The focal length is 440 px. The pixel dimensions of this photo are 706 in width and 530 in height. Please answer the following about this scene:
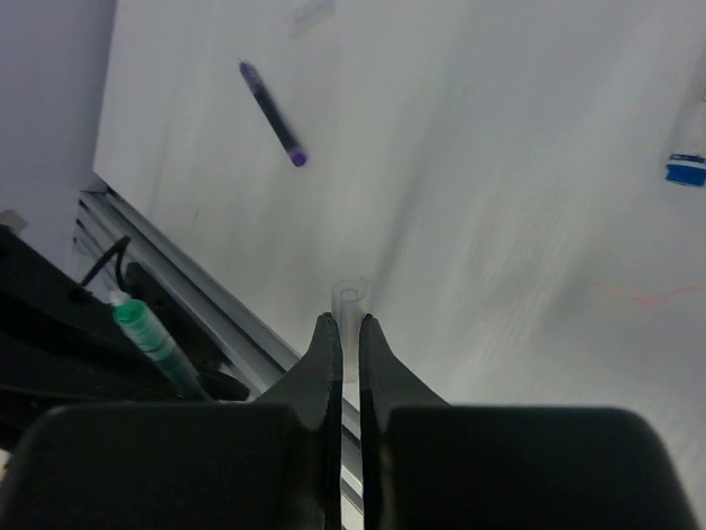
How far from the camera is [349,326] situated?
134 mm

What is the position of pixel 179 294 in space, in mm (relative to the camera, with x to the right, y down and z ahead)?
(-170, 29, 431)

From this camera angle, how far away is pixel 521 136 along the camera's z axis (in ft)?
0.699

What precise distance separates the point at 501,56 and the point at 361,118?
0.302 feet

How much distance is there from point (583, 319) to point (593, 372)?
0.078ft

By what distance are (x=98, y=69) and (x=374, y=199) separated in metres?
0.514

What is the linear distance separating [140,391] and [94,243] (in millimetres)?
507

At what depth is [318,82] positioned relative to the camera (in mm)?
306

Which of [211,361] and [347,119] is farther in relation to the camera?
[211,361]

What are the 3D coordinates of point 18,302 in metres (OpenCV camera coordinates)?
(-0.130, 0.015, 0.171)

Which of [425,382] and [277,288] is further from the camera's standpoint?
[277,288]

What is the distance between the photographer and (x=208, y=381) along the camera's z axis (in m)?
0.185

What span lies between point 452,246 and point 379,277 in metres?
0.054

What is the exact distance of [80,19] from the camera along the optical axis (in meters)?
0.547

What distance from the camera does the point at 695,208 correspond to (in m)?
0.168

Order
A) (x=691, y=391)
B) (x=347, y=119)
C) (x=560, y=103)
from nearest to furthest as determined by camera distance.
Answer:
(x=691, y=391) → (x=560, y=103) → (x=347, y=119)

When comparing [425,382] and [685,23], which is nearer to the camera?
[685,23]

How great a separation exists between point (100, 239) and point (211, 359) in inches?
12.07

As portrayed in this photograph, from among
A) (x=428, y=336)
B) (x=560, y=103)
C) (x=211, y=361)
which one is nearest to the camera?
(x=560, y=103)

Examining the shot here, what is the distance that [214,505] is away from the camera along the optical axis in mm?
30

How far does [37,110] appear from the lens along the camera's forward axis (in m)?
0.557

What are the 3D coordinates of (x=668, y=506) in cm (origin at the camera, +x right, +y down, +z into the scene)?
(2.2, 1.7, 3.0)

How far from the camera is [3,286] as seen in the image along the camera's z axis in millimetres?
167
